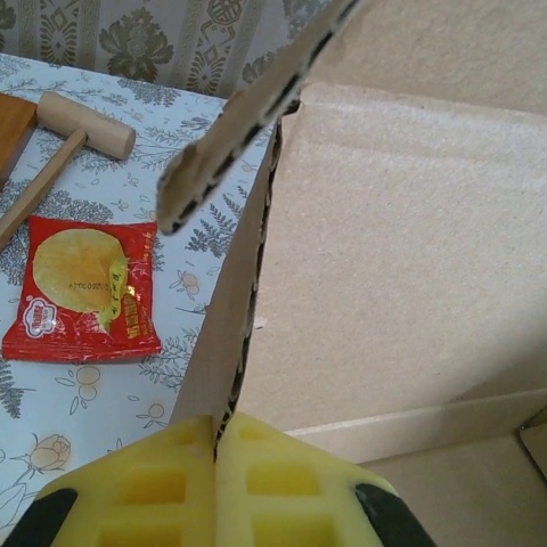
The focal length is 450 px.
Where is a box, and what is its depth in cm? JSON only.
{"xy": [407, 348], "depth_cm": 17.7}
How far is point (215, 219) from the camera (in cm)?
34.9
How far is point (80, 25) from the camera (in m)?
0.40
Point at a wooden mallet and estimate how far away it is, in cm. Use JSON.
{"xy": [60, 114], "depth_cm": 33.3}
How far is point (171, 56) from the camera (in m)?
0.43
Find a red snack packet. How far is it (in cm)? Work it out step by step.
Location: (86, 302)
Edges: (23, 288), (152, 294)
Size in pixels = √((152 - 23)² + (294 - 288)²) = 129 px
Actual size ≈ 7.7 cm
Distance from the camera = focal length · actual size / size in pixels = 450 · 7.7 / 129 = 26.9 cm
